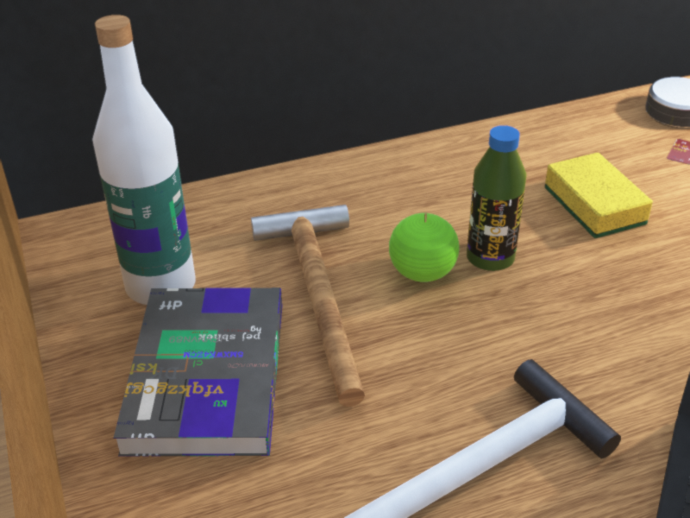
Prompt: Camera distance of the book at <203, 374>, in cm?
Response: 85.6

Prompt: please estimate depth for the bottle at <140, 173>
Give it in cm.
Response: 86.4

Prompt: What's the depth to the hammer at <500, 445>, in cm?
Response: 79.0

Prompt: What distance separates the point at <679, 517> from the camera, in cm?
Response: 74.6

Prompt: In terms of depth, which comes first from the camera: the point at <676, 94> or the point at <513, 169>?
Response: point at <513, 169>

Prompt: How far is the point at <243, 256> from me, looking through this camera, in cm?
Response: 102.9

Prompt: Give me the depth of the point at <277, 419>. Give it in cm.
Response: 84.6

